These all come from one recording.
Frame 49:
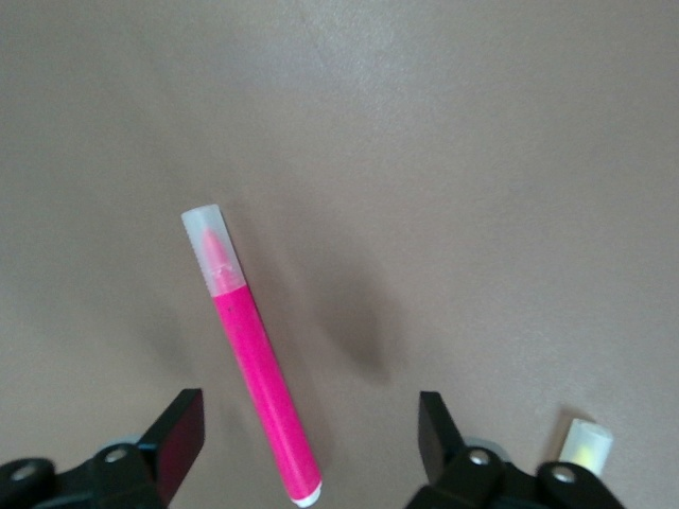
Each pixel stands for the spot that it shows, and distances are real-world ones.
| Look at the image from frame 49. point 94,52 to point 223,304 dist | 0.12 m |
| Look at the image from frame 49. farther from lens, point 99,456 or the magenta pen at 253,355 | the magenta pen at 253,355 |
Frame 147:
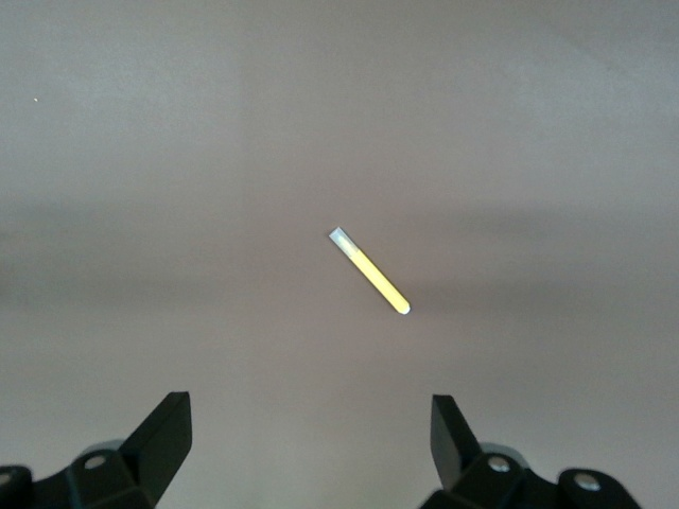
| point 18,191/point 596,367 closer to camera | point 18,191 |
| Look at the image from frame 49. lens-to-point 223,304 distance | 0.16 m |
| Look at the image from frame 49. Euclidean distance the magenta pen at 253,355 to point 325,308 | 0.04 m |
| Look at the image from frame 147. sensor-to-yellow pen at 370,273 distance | 0.48 m |
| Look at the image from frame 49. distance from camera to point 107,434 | 0.18 m |
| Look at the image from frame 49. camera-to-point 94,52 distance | 0.17 m |
